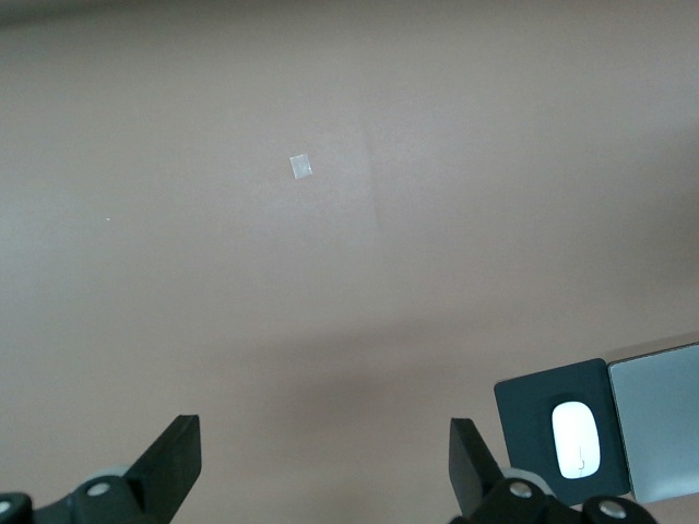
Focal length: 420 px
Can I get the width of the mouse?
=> approximately 6.0 cm
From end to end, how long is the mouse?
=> approximately 11.2 cm
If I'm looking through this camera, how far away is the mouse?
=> approximately 59.8 cm
